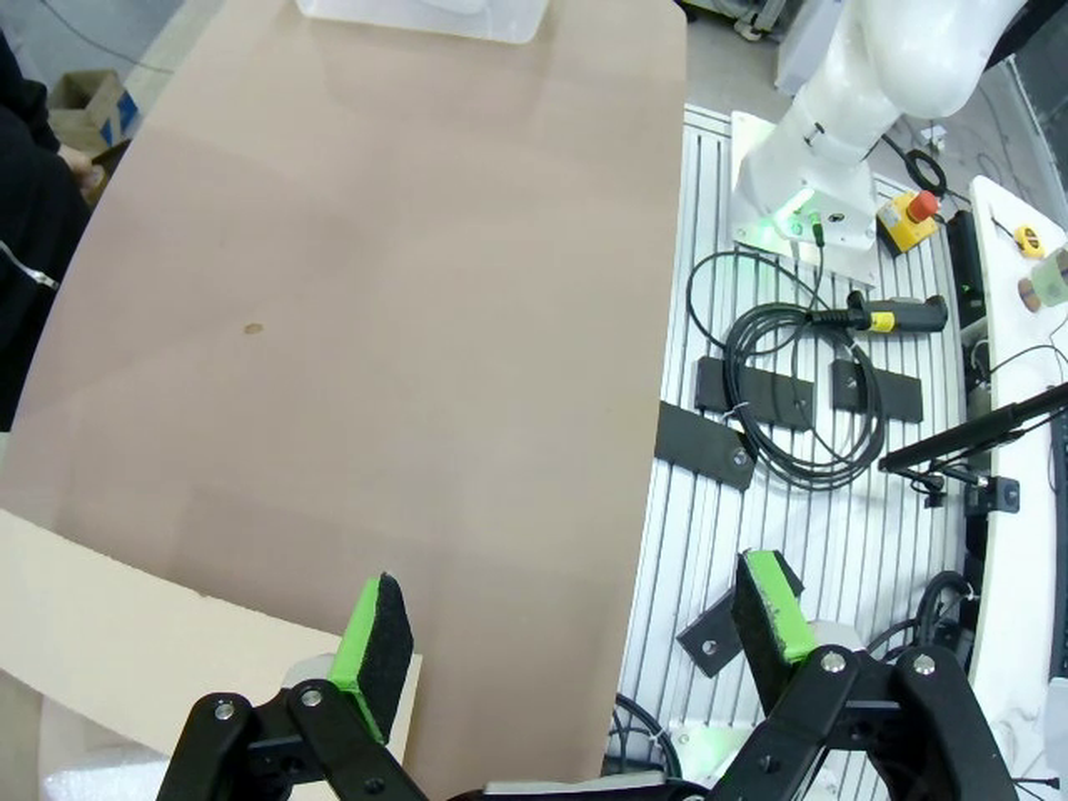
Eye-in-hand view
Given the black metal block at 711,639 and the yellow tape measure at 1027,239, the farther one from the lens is the yellow tape measure.
